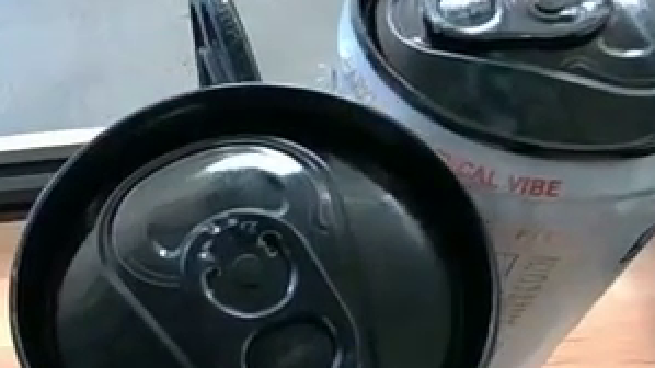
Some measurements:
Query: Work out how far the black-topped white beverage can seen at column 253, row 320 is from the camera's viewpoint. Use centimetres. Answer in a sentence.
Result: The depth at the black-topped white beverage can seen at column 253, row 320 is 7.6 cm.
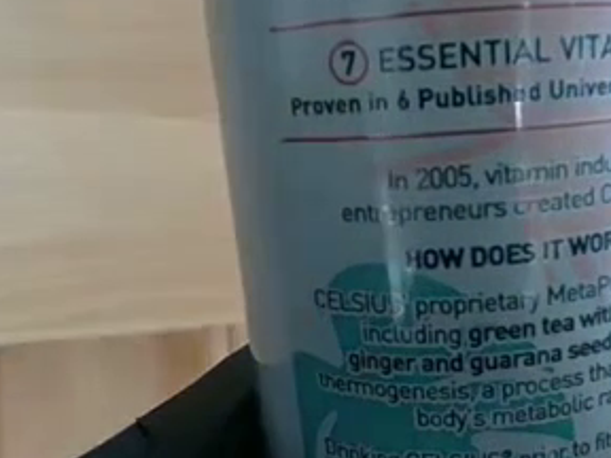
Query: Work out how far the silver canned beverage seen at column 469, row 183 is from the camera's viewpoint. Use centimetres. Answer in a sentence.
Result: The depth at the silver canned beverage seen at column 469, row 183 is 6.6 cm.
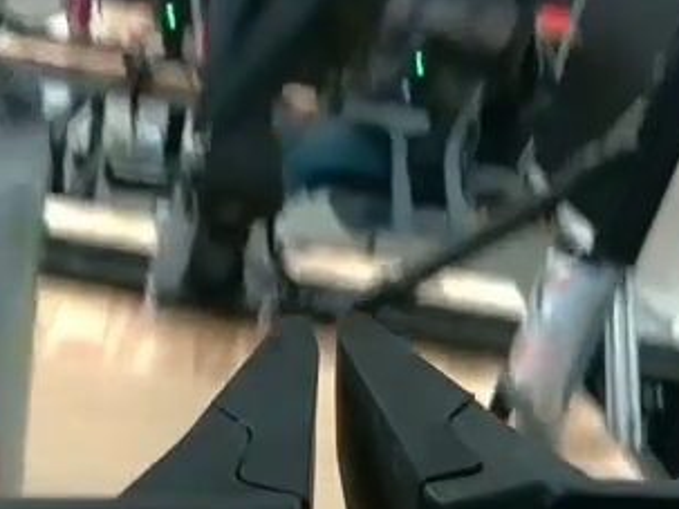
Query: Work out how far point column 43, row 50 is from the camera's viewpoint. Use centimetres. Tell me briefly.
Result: The depth at point column 43, row 50 is 162.7 cm.
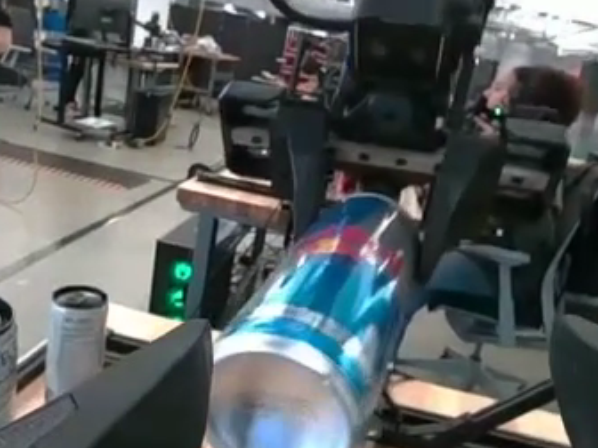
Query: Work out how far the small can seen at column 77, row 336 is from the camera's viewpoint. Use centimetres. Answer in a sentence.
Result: The depth at the small can seen at column 77, row 336 is 59.3 cm.
